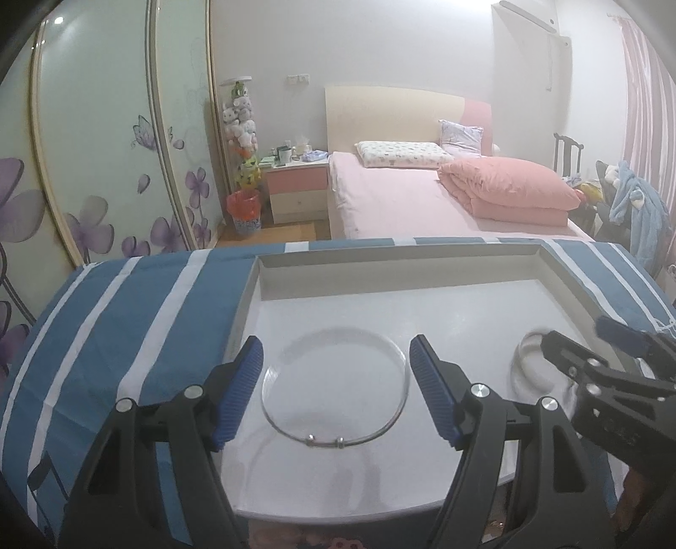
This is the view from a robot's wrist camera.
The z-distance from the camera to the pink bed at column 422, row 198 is 120 cm.
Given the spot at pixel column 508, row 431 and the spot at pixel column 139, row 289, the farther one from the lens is the spot at pixel column 139, row 289.
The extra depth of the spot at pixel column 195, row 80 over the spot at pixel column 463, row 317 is 101 cm.
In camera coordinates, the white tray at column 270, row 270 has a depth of 24 cm.
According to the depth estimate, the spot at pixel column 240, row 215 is 175 cm from the camera.
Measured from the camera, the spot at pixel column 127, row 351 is 18 cm away.
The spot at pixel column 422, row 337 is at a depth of 11 cm.
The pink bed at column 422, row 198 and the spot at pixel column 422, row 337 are 123 cm apart.
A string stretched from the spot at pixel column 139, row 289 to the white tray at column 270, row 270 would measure 18 cm.
